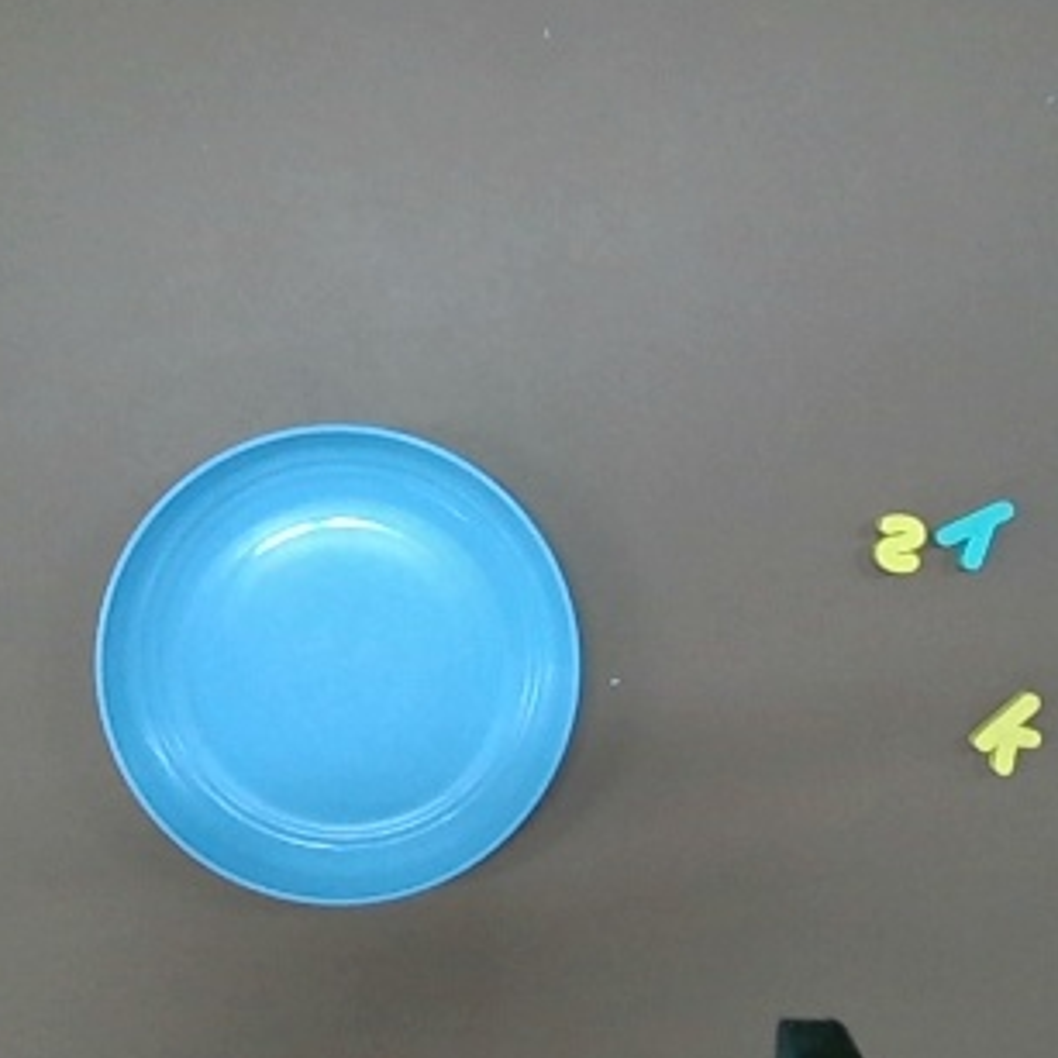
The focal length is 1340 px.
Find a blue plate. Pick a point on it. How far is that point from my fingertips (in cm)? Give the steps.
Where the fingertips would meet: pixel (385, 1051), depth ~ 16.4 cm
Blue plate: pixel (339, 635), depth ~ 56.2 cm
Forward = object depth - fingertip depth = 56.2 - 16.4 = 39.8 cm
Right of the fingertips ~ -4.4 cm
Down from the fingertips ~ -2.5 cm
Straight-line distance = sqrt(forward**2 + right**2 + down**2) = sqrt(39.8**2 + (-4.4)**2 + (-2.5)**2) = 40.1 cm
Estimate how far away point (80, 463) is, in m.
0.565
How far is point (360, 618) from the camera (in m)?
0.562
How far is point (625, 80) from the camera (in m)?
0.558
